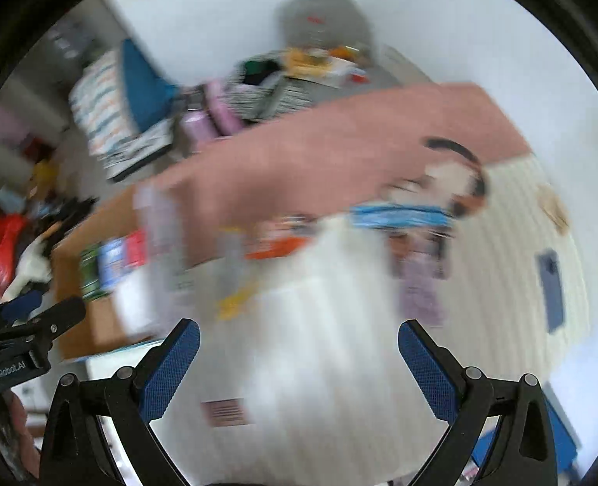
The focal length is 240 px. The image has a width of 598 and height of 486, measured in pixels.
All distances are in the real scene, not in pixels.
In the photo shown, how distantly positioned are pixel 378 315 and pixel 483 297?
18.3 cm

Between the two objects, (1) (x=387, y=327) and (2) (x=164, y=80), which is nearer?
(1) (x=387, y=327)

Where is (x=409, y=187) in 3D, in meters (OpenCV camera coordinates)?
(0.180, -0.093, 0.357)

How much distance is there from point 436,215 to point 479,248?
10.1 cm

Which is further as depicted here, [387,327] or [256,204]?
[256,204]

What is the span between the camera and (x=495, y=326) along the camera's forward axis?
0.885 feet

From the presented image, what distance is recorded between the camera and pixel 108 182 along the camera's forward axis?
151.5cm

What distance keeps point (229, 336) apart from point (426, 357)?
315 mm

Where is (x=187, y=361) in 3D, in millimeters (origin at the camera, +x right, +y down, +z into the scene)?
(-49, 52, 88)

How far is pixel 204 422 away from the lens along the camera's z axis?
0.29m

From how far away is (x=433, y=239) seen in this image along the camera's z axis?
32.7 centimetres

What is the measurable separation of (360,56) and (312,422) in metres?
1.29

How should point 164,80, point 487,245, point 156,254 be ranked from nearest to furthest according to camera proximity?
point 156,254, point 487,245, point 164,80

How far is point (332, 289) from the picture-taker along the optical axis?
13.09 inches

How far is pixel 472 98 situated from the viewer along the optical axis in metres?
0.40

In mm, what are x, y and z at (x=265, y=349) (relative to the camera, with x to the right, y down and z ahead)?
(-49, 155, 321)

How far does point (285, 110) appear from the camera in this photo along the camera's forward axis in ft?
2.85

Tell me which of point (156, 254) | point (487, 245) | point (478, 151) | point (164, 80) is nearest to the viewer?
point (156, 254)

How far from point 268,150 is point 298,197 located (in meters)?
0.12

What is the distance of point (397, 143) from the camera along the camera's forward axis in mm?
383

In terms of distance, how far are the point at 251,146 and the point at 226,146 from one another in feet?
0.18

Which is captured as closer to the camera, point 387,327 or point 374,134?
point 387,327

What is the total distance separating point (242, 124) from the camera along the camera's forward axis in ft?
3.03
